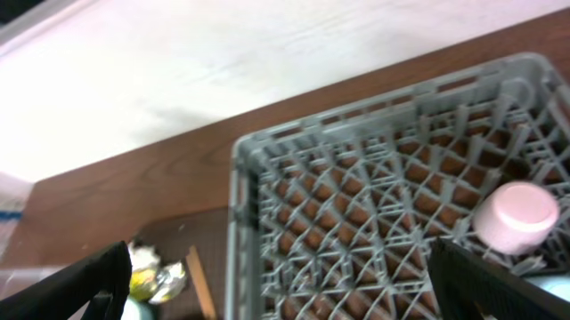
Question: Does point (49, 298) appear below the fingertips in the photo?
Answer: yes

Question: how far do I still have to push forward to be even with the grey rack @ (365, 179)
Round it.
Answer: about 36 cm

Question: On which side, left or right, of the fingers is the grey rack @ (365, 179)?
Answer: right

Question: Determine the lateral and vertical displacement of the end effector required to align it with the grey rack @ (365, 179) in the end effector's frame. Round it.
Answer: 14 cm to the right and 17 cm down

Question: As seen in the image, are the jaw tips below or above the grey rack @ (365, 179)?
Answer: below

